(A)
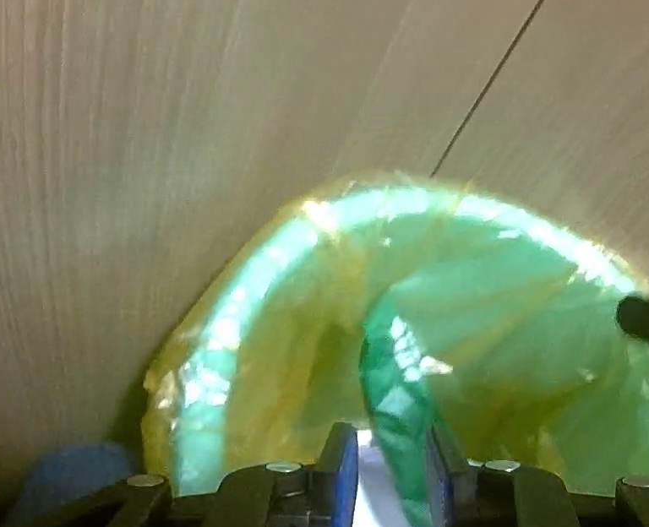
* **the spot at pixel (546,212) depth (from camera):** 40.7 centimeters
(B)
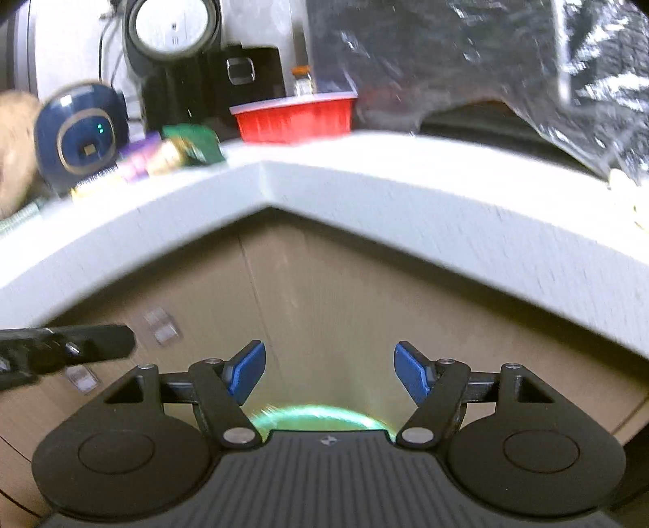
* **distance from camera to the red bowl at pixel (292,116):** 30.8 centimeters
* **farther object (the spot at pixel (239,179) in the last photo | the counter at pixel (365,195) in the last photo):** the spot at pixel (239,179) in the last photo
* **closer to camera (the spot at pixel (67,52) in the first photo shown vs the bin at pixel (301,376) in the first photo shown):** the spot at pixel (67,52) in the first photo shown
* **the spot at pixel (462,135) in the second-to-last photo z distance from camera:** 41.0 centimeters
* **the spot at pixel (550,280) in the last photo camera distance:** 13.4 centimeters
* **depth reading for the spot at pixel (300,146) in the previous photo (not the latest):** 30.9 centimeters
